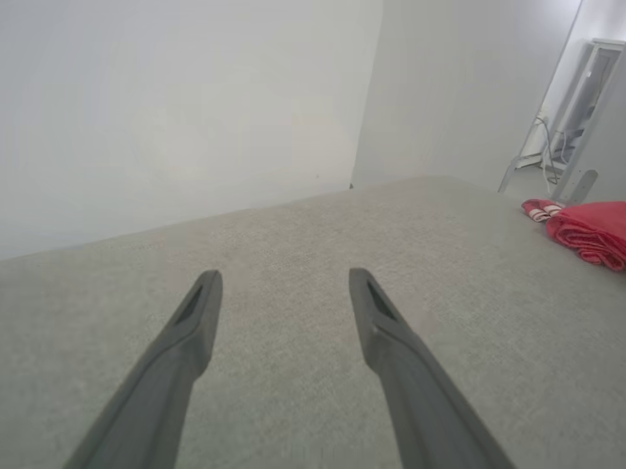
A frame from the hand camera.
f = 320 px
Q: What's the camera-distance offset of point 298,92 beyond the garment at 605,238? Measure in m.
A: 0.192 m
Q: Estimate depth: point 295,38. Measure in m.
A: 0.501 m
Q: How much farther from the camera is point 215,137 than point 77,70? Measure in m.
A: 0.146 m
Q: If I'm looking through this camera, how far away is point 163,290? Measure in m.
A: 0.242 m
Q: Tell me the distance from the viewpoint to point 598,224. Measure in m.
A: 0.368 m
